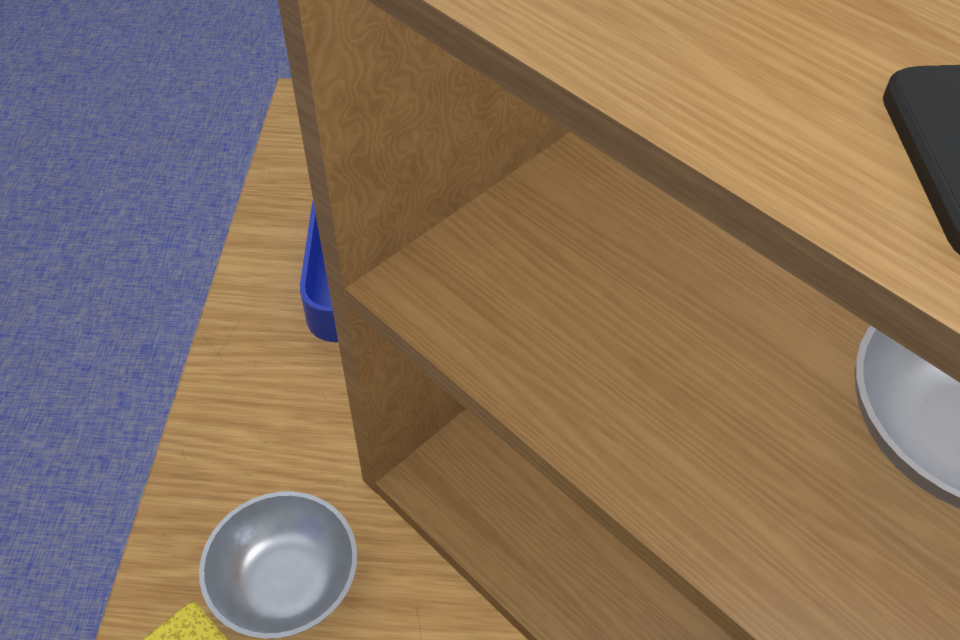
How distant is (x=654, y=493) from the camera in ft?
1.393

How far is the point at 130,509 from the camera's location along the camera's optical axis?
4.465ft

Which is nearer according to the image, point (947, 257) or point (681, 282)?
point (947, 257)

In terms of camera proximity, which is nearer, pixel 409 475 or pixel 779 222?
pixel 779 222

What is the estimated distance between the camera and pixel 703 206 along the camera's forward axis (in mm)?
267

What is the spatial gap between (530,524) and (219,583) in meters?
0.196

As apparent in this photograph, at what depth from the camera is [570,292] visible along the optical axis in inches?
19.44

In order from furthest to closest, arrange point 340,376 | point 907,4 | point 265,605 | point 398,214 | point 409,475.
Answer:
point 340,376
point 409,475
point 265,605
point 398,214
point 907,4

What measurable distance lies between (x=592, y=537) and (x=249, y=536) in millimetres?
218

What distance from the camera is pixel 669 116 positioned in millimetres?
275

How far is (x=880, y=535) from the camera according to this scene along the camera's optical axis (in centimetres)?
41.3

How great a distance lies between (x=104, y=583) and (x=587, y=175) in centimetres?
102.1

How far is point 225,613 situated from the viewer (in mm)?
588

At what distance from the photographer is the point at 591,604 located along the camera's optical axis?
600 millimetres

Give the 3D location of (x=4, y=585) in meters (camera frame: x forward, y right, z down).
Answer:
(1.292, -0.620, 0.346)

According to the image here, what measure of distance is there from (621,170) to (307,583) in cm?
31.7

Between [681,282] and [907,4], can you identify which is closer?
[907,4]

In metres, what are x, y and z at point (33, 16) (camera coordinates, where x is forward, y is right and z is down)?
(2.058, -0.928, -0.631)

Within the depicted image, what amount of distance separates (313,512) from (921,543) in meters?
0.364

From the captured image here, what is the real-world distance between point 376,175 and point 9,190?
1509 mm

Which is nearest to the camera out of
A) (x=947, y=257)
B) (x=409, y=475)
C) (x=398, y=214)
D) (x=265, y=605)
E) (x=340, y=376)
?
(x=947, y=257)

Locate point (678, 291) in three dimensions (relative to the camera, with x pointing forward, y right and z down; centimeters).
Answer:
(49.5, 9.9, -1.4)

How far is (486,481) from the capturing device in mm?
652
